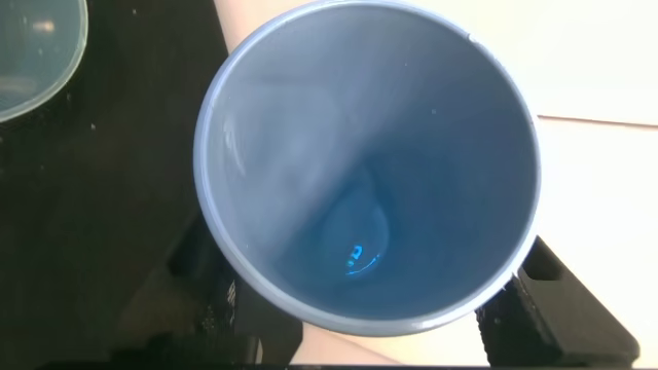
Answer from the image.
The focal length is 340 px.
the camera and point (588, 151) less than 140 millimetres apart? no
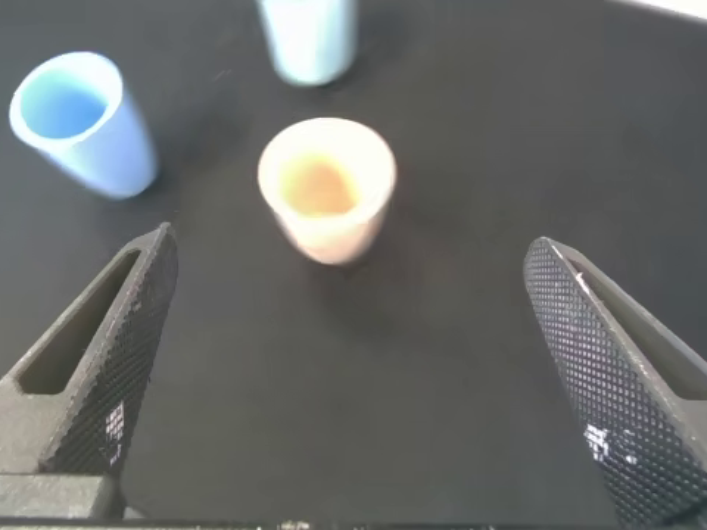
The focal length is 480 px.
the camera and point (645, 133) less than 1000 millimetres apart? yes
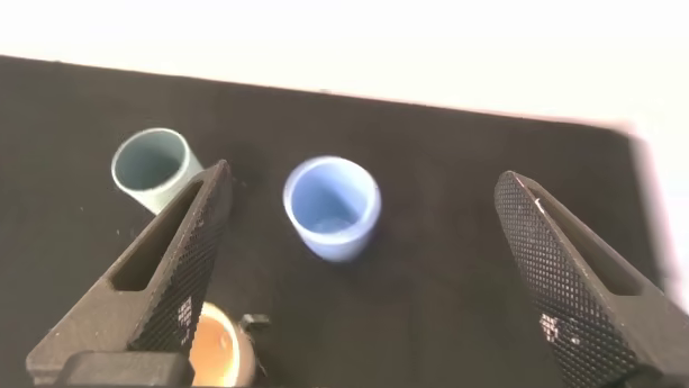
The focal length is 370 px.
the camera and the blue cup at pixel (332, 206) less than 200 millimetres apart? no
